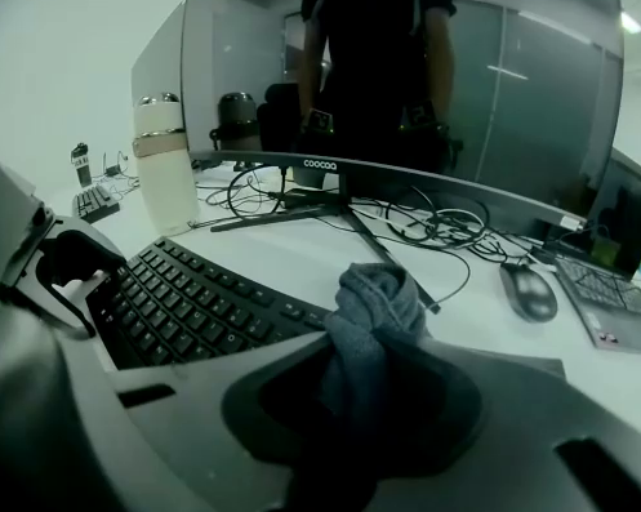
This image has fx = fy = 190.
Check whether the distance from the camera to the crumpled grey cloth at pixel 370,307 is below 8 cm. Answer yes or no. No.
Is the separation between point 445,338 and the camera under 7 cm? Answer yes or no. No.
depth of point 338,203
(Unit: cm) 31.8 cm.
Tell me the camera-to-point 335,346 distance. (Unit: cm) 9.6 cm.
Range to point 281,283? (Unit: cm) 21.4 cm.
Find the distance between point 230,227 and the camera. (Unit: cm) 30.6 cm.
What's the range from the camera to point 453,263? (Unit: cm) 22.8 cm.
